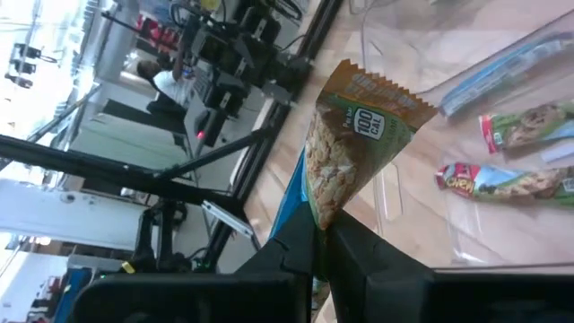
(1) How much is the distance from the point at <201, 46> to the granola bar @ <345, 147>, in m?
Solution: 0.478 meters.
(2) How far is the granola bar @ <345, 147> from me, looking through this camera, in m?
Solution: 0.088 meters.
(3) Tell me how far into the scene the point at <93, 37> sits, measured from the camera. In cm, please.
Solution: 349.1 centimeters.
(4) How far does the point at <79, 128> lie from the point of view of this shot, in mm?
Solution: 3753 millimeters.
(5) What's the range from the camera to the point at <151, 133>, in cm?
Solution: 424.2 centimeters.
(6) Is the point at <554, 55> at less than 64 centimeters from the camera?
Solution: Yes.
